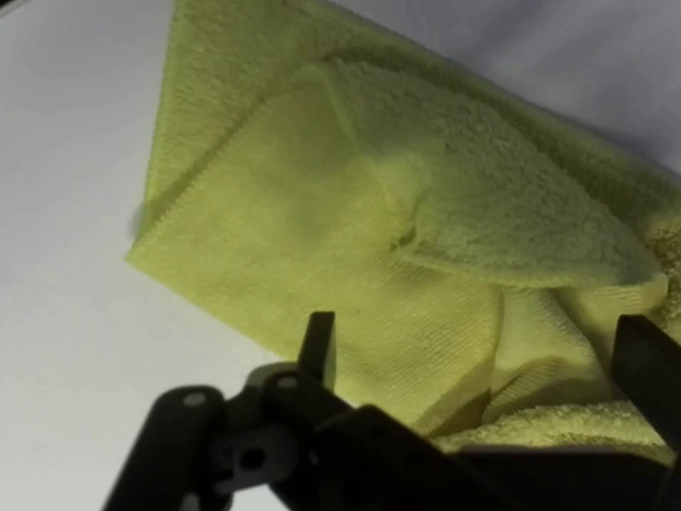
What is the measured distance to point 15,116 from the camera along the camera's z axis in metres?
0.205

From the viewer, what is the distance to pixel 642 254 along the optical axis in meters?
0.164

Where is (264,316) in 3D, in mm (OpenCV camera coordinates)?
(-31, 25, 217)

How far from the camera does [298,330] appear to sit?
0.708 feet

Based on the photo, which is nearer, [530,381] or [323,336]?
[323,336]

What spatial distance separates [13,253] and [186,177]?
0.096 metres

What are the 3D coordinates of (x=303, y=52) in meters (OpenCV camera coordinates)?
(-0.011, -0.065, 0.169)

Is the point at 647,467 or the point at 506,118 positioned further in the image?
the point at 506,118

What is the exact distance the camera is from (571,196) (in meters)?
0.164

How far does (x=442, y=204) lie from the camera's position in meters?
0.169

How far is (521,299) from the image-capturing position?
0.180 metres

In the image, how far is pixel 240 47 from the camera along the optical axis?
0.173m

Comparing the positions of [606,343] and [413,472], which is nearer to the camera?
[413,472]

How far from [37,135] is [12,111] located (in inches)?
0.44

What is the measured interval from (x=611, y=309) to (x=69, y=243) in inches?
8.53

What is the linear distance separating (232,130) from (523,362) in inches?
5.35

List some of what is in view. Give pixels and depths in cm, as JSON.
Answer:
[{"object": "rumpled yellow-green cloth", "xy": [418, 299], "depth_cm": 19.5}]

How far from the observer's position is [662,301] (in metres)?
0.175
